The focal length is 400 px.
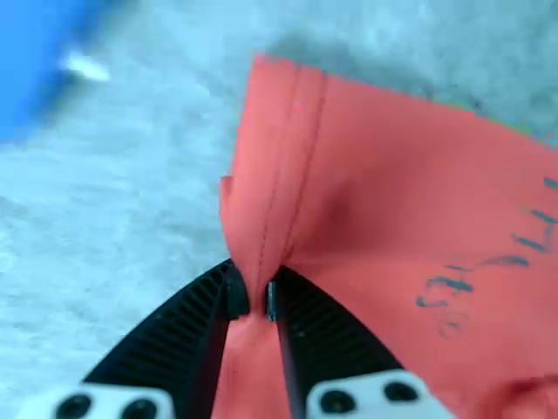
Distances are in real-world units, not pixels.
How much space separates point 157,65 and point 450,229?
0.103 metres

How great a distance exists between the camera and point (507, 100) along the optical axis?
113 mm

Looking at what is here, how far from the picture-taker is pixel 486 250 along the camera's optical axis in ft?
0.439

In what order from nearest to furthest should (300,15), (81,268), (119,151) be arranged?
(300,15) < (119,151) < (81,268)

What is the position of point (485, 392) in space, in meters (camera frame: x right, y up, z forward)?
(0.079, -0.068, 0.144)

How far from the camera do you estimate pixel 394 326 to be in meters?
0.142

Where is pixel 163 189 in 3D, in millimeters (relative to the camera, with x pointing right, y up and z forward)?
(-34, 5, 127)

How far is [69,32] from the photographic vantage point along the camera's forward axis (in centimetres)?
9.8

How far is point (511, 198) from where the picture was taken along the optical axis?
12.6cm

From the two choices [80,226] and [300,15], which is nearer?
[300,15]

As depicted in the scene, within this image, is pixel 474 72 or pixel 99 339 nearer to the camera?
pixel 474 72

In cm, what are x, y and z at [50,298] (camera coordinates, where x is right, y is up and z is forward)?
(-8.8, -3.8, 16.0)

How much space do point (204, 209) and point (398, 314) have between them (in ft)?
0.255

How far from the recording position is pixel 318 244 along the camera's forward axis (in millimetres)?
135

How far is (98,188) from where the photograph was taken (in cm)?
12.7

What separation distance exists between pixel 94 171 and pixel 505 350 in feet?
0.502

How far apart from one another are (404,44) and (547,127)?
2.13 inches

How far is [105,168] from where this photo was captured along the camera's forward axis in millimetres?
122

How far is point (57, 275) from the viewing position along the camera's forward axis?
0.152 metres

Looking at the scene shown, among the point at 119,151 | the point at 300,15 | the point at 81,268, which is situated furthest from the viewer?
the point at 81,268

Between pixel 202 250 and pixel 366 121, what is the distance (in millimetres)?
73

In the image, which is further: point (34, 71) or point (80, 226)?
point (80, 226)

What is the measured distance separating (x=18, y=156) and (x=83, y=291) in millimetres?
62
